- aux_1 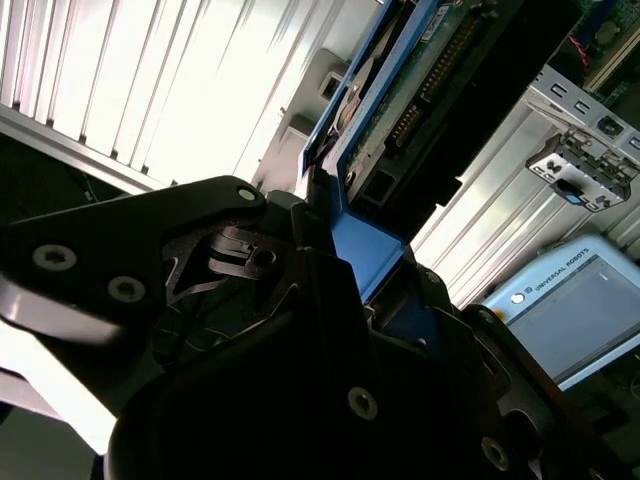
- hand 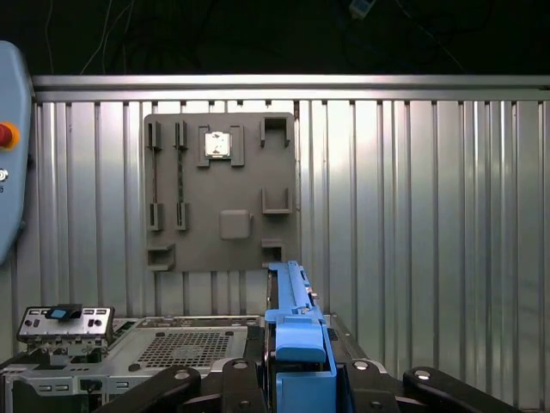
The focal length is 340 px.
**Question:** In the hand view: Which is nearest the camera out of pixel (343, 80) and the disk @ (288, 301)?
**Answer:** the disk @ (288, 301)

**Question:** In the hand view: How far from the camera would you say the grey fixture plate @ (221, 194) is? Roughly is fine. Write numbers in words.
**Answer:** forty-seven centimetres

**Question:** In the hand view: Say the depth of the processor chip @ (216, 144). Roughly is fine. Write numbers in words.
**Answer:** forty-six centimetres

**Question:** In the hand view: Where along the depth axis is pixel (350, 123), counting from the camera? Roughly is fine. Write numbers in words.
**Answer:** forty-nine centimetres

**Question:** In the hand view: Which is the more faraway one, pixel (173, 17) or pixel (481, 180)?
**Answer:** pixel (173, 17)

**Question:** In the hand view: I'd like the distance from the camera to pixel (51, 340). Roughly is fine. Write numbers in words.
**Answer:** thirty-five centimetres

